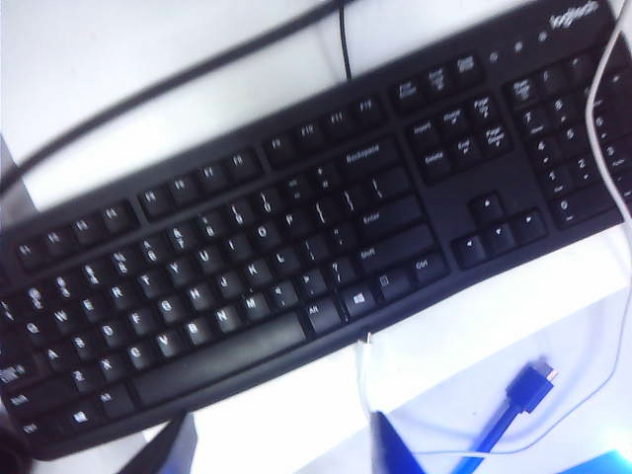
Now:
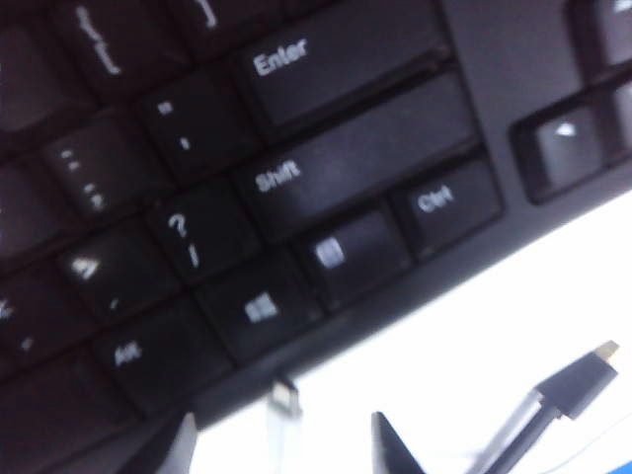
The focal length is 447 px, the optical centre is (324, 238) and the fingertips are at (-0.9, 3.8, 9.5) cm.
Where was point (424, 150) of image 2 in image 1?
[417, 247]
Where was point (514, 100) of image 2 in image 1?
[451, 232]
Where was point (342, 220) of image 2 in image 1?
[388, 269]
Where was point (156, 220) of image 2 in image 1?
[329, 265]
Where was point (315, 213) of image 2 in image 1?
[379, 266]
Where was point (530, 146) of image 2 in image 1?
[458, 248]
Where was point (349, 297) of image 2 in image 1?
[390, 299]
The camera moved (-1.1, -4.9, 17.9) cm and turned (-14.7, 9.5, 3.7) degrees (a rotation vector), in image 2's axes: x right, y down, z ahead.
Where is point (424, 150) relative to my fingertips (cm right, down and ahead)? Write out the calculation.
Same point in image 1: (417, 247)
Lens distortion: small
With the camera's turn undone = (417, 247) rotated by (14.7, -9.5, -3.7) degrees = (339, 127)
Disparity in x = 339 - 424 = -85 px
Pixels from centre = 339 - 324 = 15 px
Depth = (focal length * move right - pixels from centre * move ahead) / disparity = (447 * (-1.1) - 15 * 17.9) / (-85) = (-491.7 - 268.5) / (-85) = -760.2 / (-85) = 8.9 cm
Right of the camera = (x - centre x) * depth / focal length = (424 - 324) * 8.9 / 447 = 2.0 cm
Down from the camera = (y - centre y) * depth / focal length = (150 - 238) * 8.9 / 447 = -1.8 cm
From the fingertips = (right, down, depth) - fingertips = (2.0, -1.8, 8.9) - (-0.9, 3.8, 9.5) = (2.9, -5.6, -0.6) cm
Between the fingers? no
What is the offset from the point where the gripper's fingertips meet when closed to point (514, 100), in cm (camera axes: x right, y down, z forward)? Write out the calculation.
Same point in image 1: (451, 232)
Lens distortion: small
With the camera's turn undone = (451, 232) rotated by (14.7, -9.5, -3.7) degrees = (372, 110)
Disparity in x = 372 - 514 = -142 px
Pixels from centre = 372 - 324 = 48 px
Depth = (focal length * move right - pixels from centre * move ahead) / disparity = (447 * (-1.1) - 48 * 17.9) / (-142) = (-491.7 - 859.2) / (-142) = -1350.9 / (-142) = 9.5 cm
Right of the camera = (x - centre x) * depth / focal length = (514 - 324) * 9.5 / 447 = 4.0 cm
Down from the camera = (y - centre y) * depth / focal length = (100 - 238) * 9.5 / 447 = -2.9 cm
From the fingertips = (right, down, depth) - fingertips = (4.0, -2.9, 9.5) - (-0.9, 3.8, 9.5) = (4.9, -6.7, 0.0) cm
Between the fingers? no
